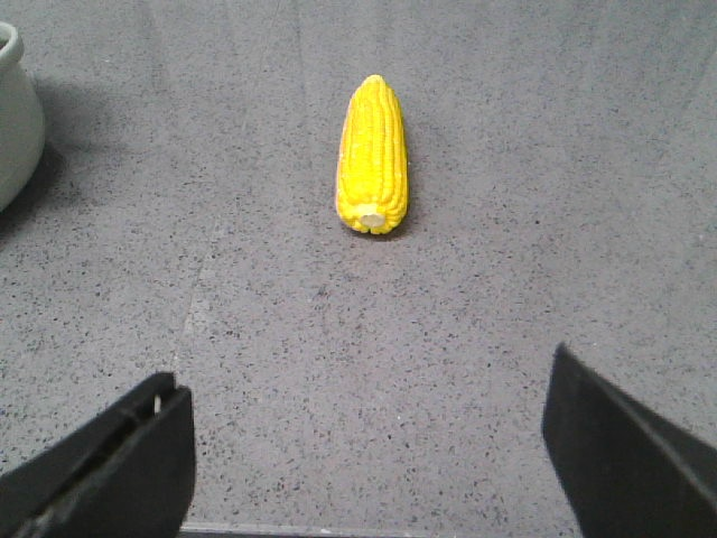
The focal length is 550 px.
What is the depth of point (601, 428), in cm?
9.3
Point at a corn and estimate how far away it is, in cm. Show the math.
Pixel: (372, 174)
Endpoints: (340, 154), (406, 154)
Apparent span = 406 − 340 = 66 px
True span ≈ 4.8 cm
Depth = focal length × true span ÷ apparent span = 550 × 4.8 ÷ 66 = 40.0 cm
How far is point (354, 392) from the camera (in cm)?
31.6
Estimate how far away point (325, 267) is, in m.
0.379
